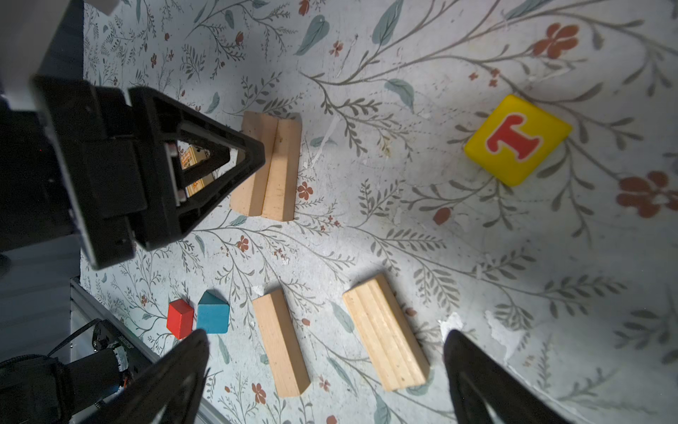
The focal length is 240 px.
If I exchange the positions of the grooved tan plank at (385, 332) and the smooth tan plank at (281, 341), which way does the grooved tan plank at (385, 332) travel in this photo, left or right? left
If you tore the picture into two strips with a vertical tear separating the smooth tan plank at (281, 341) from the grooved tan plank at (385, 332), which strip would the smooth tan plank at (281, 341) be on, the right or left strip? left
